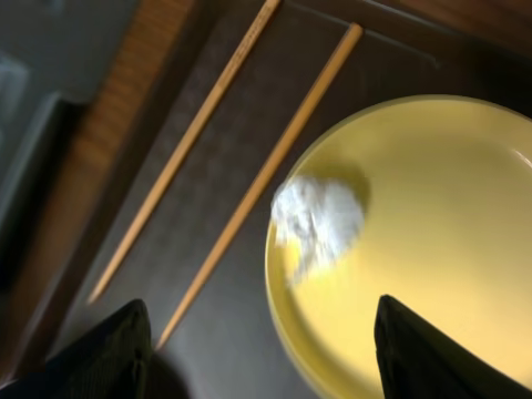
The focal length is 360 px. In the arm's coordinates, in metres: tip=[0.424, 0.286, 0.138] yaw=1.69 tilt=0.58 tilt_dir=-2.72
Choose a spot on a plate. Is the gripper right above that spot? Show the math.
Plate: pixel (483, 244)
Going straight down, the gripper lands at: (296, 279)
Offset right in the picture ≈ 0.110 m
Offset up in the picture ≈ 0.022 m
Picture right, in the arm's axes = (cos(yaw), sin(yaw)) = (cos(1.69), sin(1.69)) = (-0.119, 0.993)
Picture up, in the arm's axes = (-sin(yaw), cos(yaw)) = (-0.993, -0.119)
Move = offset right × picture right + offset up × picture up = 0.110 × (-0.119, 0.993) + 0.022 × (-0.993, -0.119) = (-0.035, 0.107) m
Target = tip + move = (0.424, 0.286) + (-0.035, 0.107) = (0.389, 0.393) m
Length of the move = √((-0.035)² + 0.107²) = 0.113 m
Lined up (within 0.02 m)? 0.113 ≥ 0.02, so no
